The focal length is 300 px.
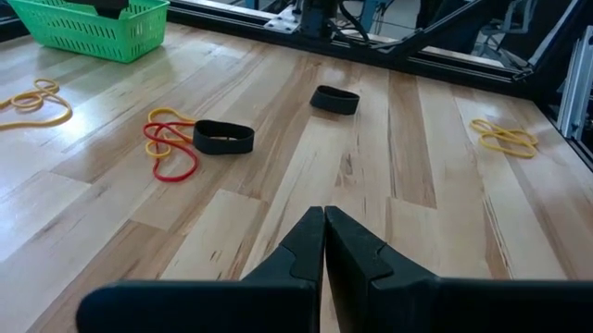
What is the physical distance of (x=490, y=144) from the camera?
34.0cm

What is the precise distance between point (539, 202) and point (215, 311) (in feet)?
1.104

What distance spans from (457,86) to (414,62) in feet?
0.253

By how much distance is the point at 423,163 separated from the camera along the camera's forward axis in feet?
0.986

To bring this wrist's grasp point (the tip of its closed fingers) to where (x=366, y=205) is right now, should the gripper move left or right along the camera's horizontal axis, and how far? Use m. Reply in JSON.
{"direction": "right", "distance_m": 0.045}

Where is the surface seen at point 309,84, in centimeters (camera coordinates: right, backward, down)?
(1.4, -40.4, -11.4)

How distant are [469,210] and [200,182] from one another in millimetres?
227

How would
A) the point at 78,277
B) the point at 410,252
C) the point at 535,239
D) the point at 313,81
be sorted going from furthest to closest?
the point at 313,81 → the point at 535,239 → the point at 410,252 → the point at 78,277

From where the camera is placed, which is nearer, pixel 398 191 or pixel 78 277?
pixel 78 277

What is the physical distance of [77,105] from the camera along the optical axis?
0.298 metres

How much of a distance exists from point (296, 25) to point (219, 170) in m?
0.372

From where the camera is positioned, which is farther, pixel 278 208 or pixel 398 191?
pixel 398 191

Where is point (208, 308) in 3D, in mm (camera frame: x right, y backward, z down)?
(-11, -35, 16)

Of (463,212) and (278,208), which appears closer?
(278,208)

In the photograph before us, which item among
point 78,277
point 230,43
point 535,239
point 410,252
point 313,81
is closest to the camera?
point 78,277

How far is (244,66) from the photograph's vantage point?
42.2cm

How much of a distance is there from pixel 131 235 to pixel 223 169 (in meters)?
0.087

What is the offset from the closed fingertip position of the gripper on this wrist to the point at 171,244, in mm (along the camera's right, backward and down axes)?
(-92, -85, 30)

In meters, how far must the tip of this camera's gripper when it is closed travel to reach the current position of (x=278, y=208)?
0.124

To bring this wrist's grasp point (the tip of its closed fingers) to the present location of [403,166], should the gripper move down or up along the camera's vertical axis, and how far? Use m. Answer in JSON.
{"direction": "up", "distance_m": 0.021}

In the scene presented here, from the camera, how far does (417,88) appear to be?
0.444m

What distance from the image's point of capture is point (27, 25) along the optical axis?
364 mm

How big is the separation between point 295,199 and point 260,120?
0.117 metres

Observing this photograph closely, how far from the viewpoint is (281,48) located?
0.496m

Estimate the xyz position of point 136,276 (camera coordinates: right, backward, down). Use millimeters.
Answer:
(-95, -175, 63)

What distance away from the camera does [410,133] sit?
340 millimetres

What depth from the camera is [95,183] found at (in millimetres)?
225
